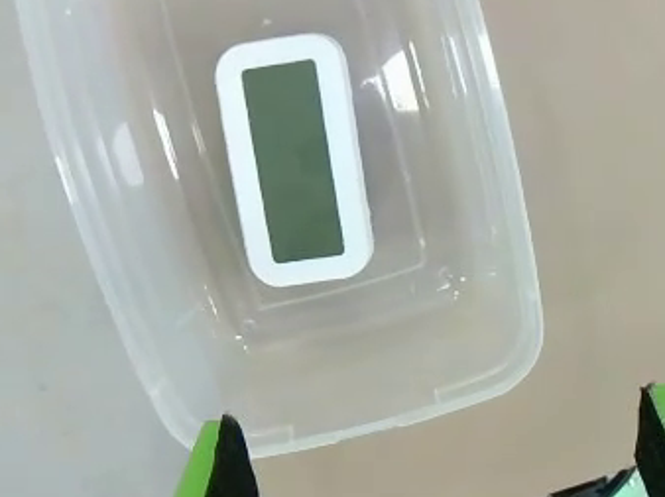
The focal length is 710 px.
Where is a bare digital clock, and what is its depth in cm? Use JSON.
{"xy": [294, 158], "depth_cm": 37.8}
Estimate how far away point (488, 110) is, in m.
0.34
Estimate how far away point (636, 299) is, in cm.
47.2
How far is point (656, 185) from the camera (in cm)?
45.3
